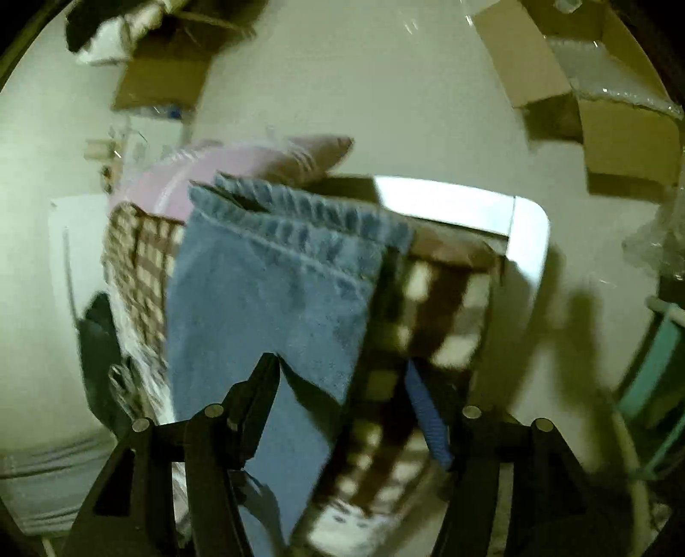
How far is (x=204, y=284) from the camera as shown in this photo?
0.482 feet

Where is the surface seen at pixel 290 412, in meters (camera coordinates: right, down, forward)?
(-0.025, 0.060, 0.117)

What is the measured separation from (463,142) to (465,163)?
2.49 inches

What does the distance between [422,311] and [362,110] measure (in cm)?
87.1

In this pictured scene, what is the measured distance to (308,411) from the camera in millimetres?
111

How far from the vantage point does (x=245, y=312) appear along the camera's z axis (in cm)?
13.0

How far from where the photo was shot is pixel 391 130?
68.5 centimetres

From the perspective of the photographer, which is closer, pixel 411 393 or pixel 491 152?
pixel 411 393

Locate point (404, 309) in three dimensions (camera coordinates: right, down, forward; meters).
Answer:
(0.024, 0.007, 0.098)

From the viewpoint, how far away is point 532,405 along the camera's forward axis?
32.4 cm

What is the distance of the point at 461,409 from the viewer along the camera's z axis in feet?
0.231

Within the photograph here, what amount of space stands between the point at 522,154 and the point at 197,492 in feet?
2.503

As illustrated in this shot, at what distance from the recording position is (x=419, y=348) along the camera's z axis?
0.099 meters

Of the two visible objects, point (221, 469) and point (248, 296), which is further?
point (248, 296)

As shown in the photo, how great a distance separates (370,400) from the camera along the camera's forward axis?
0.109 meters

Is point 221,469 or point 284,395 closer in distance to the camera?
point 221,469

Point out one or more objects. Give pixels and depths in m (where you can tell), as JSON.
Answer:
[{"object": "pant leg", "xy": [274, 282]}, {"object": "checked brown-and-cream blanket", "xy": [433, 309], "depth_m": 0.095}, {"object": "pink pillow", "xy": [256, 163]}]

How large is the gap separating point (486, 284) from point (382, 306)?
0.041 meters
